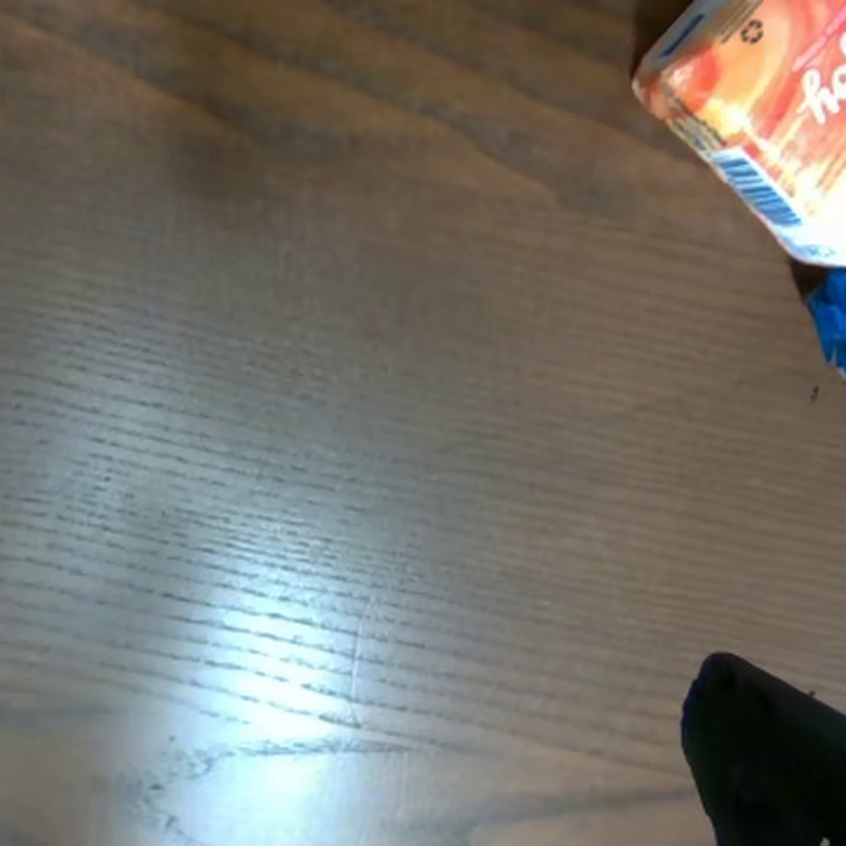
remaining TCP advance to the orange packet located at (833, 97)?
About 0.117 m
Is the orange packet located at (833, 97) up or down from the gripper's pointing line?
Up
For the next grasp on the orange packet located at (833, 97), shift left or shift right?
Right
